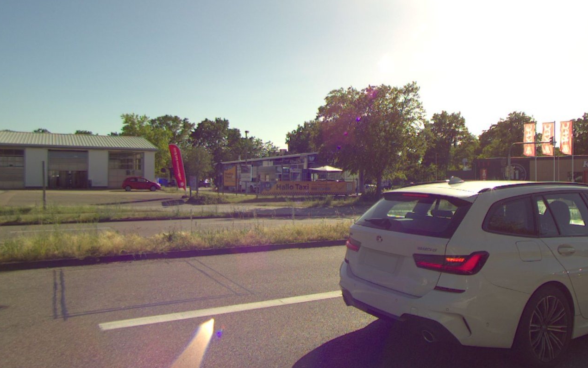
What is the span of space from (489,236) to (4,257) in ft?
23.9

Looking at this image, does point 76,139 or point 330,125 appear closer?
point 330,125

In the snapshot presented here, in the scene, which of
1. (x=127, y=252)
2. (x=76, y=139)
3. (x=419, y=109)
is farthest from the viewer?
(x=76, y=139)

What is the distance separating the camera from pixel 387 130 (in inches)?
1230

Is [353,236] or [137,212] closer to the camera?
[353,236]

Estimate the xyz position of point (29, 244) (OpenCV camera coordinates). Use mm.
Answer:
(-4342, 948, 7763)

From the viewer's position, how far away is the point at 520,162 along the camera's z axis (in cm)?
7413

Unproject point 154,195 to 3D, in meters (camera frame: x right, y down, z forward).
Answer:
(-9.47, 0.76, 31.65)

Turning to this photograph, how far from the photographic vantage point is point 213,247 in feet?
28.9

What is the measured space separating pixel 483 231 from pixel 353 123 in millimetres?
29295

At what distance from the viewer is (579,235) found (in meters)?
3.90

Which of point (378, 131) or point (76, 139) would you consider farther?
point (76, 139)

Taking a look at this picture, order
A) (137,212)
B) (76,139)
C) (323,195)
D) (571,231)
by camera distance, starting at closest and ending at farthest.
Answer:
(571,231) < (137,212) < (323,195) < (76,139)

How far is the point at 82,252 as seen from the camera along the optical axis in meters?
7.84

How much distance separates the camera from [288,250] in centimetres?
893

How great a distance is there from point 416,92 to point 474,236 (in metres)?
31.3

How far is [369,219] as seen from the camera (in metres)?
4.01

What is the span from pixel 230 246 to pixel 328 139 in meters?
23.5

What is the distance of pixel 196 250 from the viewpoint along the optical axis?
8750 mm

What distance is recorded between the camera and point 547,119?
55.0 meters

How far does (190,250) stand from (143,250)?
85cm

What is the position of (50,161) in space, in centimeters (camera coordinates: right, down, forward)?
(-2654, -240, 5131)

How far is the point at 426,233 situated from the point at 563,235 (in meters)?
1.34
